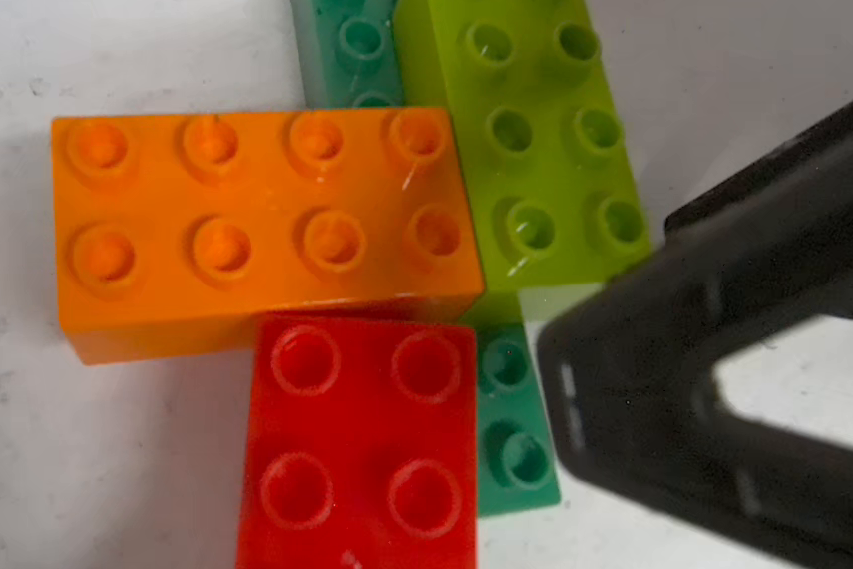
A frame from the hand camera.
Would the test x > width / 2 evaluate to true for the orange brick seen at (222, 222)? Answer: No.
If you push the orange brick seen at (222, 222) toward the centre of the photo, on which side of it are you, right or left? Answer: Left.
